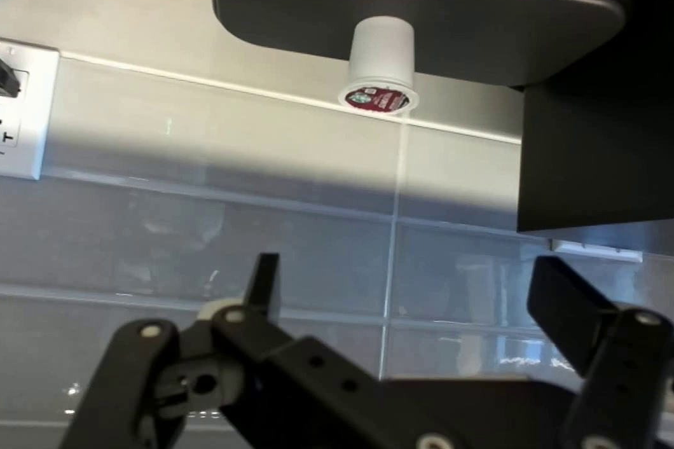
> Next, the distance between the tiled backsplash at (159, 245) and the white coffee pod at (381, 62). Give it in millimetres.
Roughly 260 millimetres.
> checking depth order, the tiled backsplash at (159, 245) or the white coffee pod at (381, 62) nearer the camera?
Pretty sure it's the white coffee pod.
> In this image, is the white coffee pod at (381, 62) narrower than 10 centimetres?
yep
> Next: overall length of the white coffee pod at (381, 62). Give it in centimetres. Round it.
Maybe 6 centimetres.
